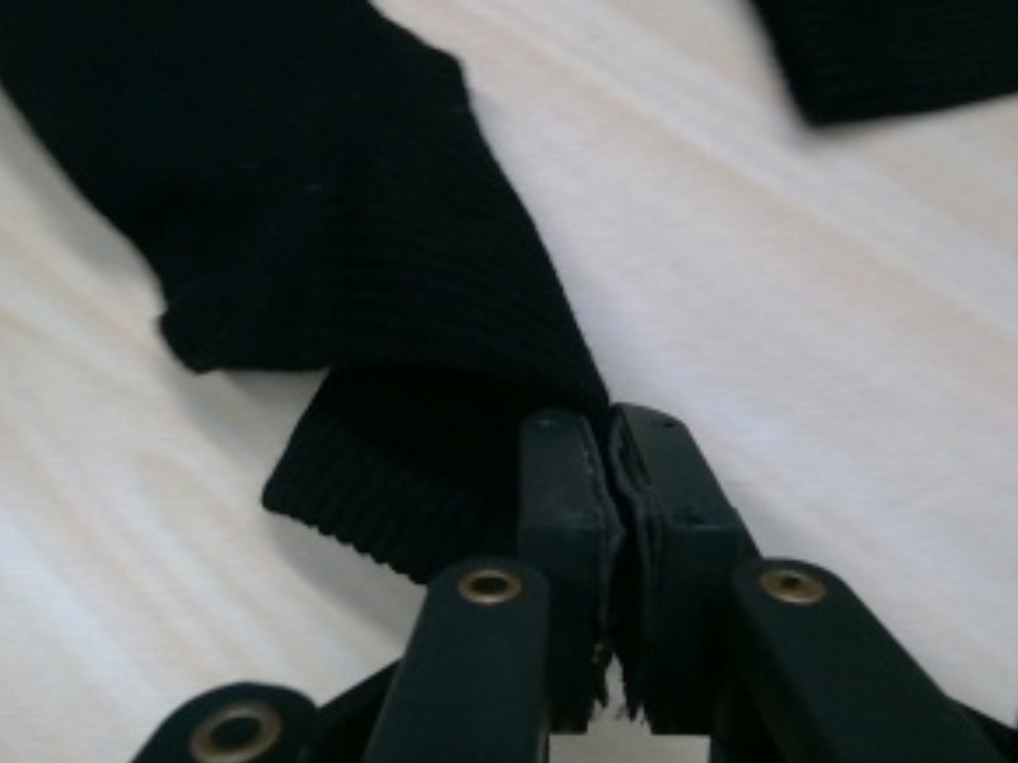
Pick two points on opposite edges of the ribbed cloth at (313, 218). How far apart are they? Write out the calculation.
Real size ≈ 7.5 cm
Edges: (165, 314), (471, 117)
Size in pixels = √((471 - 165)² + (314 - 117)²) = 364 px
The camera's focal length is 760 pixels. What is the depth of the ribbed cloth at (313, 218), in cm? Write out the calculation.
Distance = focal length · real size / size in pixels = 760 · 7.5 / 364 = 15.7 cm
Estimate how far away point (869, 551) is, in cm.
13.8
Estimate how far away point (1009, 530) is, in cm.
13.9
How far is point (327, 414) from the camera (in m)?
0.130
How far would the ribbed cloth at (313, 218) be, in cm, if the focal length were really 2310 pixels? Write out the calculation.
Distance = focal length · real size / size in pixels = 2310 · 7.5 / 364 = 47.6 cm
